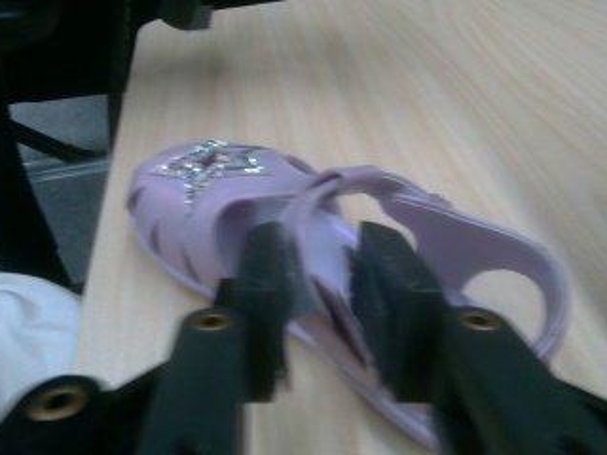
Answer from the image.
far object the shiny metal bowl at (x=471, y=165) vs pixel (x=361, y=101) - not in this picture
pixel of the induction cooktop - not in the image
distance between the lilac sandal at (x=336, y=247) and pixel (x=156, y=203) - 0.086 meters
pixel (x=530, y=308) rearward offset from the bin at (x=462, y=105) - no bin in view
